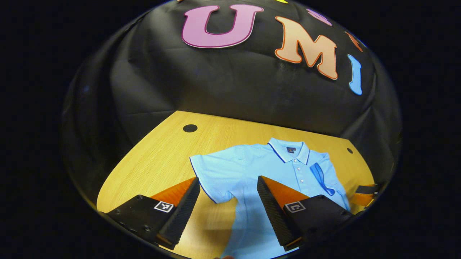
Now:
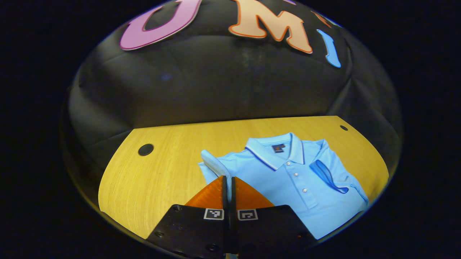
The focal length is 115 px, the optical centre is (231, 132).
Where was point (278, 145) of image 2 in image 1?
[291, 147]
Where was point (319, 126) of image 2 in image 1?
[327, 142]
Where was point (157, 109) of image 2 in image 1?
[205, 101]
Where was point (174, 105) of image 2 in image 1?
[220, 101]
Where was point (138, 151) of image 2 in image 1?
[183, 128]
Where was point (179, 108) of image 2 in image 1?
[223, 104]
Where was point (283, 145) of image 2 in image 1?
[295, 149]
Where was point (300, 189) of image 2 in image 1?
[298, 179]
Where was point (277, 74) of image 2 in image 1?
[303, 94]
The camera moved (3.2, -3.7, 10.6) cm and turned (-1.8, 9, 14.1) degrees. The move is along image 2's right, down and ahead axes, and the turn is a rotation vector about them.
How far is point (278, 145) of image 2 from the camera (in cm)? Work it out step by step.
In image 1: (291, 147)
Lens distortion: too large to triangulate
Depth ~ 29.4 cm
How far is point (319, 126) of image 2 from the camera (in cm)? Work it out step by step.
In image 1: (327, 142)
Lens distortion: too large to triangulate
Depth ~ 37.4 cm
